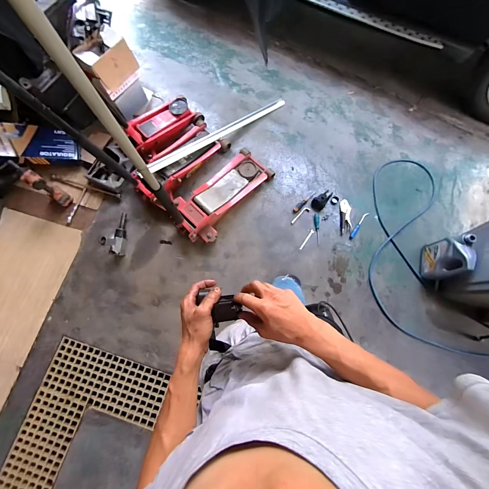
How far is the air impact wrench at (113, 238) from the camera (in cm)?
151.0
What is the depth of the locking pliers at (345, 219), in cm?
159.2
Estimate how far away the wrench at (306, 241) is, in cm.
158.1
